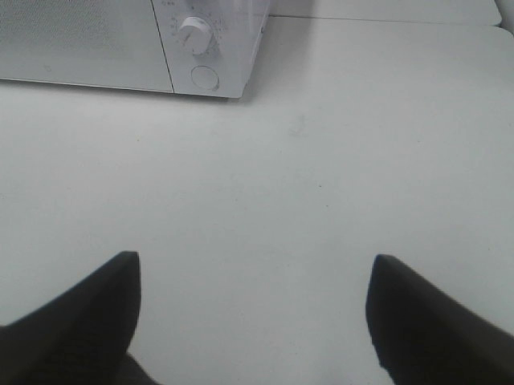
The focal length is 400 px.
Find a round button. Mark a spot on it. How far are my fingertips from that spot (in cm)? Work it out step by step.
Where the fingertips would meet: pixel (257, 281), depth ≈ 12.0 cm
Round button: pixel (195, 31), depth ≈ 43.8 cm
Ahead = object depth - fingertip depth = 43.8 - 12.0 = 31.8 cm
Right of the fingertips ≈ -6.7 cm
Down from the fingertips ≈ -19.0 cm
Total distance = √(ahead² + right² + down²) = √(31.8² + (-6.7)² + (-19.0)²) = 37.6 cm
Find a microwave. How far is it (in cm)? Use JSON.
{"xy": [193, 47], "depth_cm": 45.3}
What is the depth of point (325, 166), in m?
0.461
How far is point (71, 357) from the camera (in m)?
0.072
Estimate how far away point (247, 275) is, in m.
0.380
